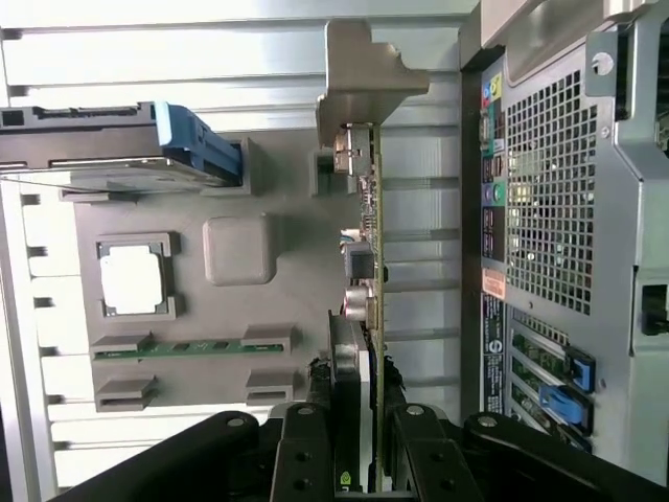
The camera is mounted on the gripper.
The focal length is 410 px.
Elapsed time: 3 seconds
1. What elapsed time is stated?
The stated elapsed time is 3 seconds.
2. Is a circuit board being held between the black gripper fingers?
Yes, a circuit board is held between the black gripper fingers.
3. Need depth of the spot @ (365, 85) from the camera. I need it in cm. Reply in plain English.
About 10.8 cm.
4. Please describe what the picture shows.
The picture shows a black gripper holding a circuit board with a metal end bracket above a grey tray of computer components, with an open metal computer case at the right.
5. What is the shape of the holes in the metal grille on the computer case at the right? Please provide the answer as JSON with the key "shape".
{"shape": "square"}
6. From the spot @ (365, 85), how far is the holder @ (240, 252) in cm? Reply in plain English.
About 9.2 cm apart.
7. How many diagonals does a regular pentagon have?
A regular pentagon has five diagonals.
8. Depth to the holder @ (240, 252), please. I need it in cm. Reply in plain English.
I'd estimate 17.4 cm.
